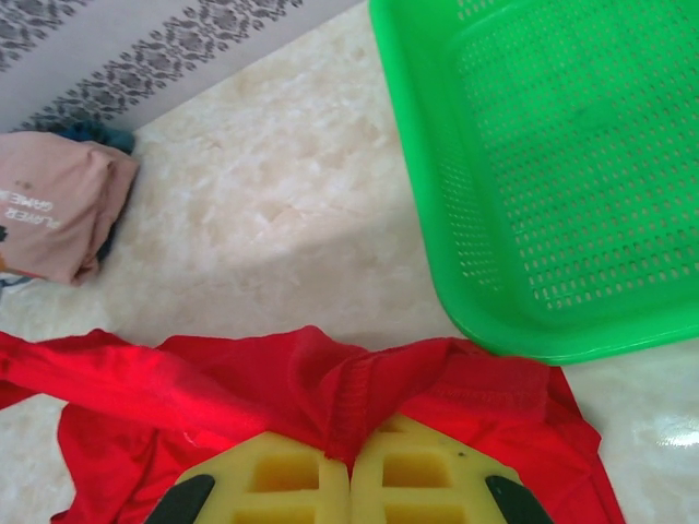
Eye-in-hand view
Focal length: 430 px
- point (341, 322) camera depth: 397 mm
- point (389, 415) distance from viewpoint: 84 mm
- point (662, 105) depth (from camera): 318 mm
- point (662, 105) / point (389, 415) distance: 359 mm
- point (16, 423) observed depth: 606 mm
- point (106, 134) depth value: 669 mm
- range to point (56, 271): 572 mm
- point (16, 423) to point (106, 134) straight line: 444 mm
